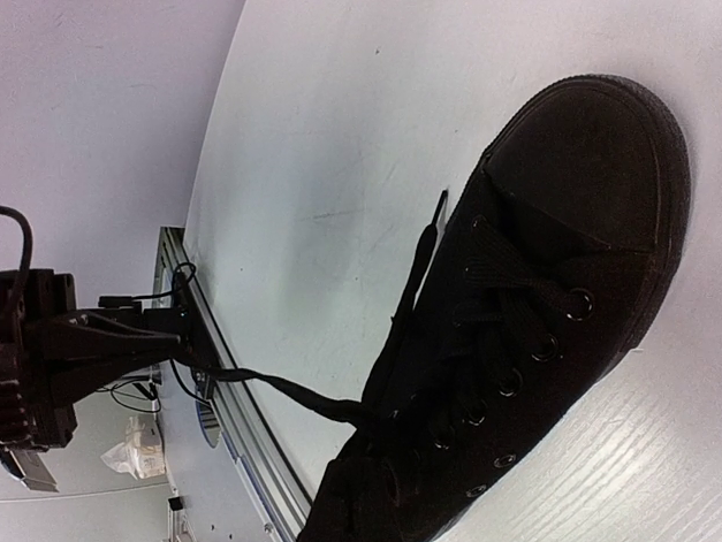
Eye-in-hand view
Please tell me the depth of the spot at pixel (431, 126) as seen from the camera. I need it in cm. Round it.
It's roughly 20 centimeters from the lens.

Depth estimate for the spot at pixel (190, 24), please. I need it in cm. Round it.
Looks like 43 centimeters.

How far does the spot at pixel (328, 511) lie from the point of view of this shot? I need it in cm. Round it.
Roughly 7 centimeters from the viewpoint.

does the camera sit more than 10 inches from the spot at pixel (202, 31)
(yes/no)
yes

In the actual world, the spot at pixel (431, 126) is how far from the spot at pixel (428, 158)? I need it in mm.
They're about 18 millimeters apart.

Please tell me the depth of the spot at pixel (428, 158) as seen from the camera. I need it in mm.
Approximately 205 millimeters.

